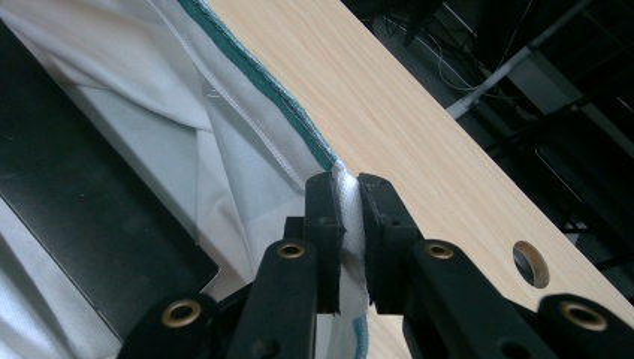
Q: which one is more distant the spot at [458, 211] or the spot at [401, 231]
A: the spot at [458, 211]
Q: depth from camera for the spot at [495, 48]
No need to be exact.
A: 174 centimeters
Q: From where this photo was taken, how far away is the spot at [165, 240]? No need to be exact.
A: 15 centimeters
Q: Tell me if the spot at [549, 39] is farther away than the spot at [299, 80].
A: yes
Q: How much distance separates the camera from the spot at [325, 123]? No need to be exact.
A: 32 centimeters
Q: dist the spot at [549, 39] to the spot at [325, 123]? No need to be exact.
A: 141 centimeters
